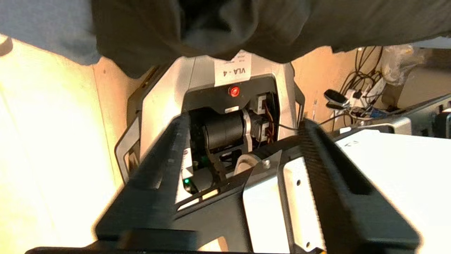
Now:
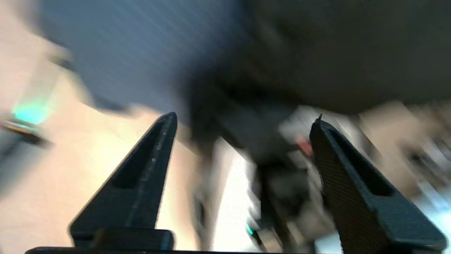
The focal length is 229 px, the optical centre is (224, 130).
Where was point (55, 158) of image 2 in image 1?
out of view
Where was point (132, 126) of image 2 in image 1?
[24, 82]
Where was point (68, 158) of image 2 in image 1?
out of view
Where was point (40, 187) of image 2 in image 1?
out of view
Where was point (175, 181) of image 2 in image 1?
[96, 145]
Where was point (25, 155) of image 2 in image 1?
out of view
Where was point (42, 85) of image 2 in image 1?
out of view
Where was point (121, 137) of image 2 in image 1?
[10, 95]
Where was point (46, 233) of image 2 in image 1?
out of view
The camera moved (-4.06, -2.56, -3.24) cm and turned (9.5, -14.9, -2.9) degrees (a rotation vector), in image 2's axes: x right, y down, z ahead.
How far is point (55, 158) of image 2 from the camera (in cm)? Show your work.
Same point in image 1: out of view, so can't triangulate
Depth by eye ≈ 68.8 cm
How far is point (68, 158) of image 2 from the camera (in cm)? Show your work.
Same point in image 1: out of view, so can't triangulate
Depth by eye ≈ 69.8 cm
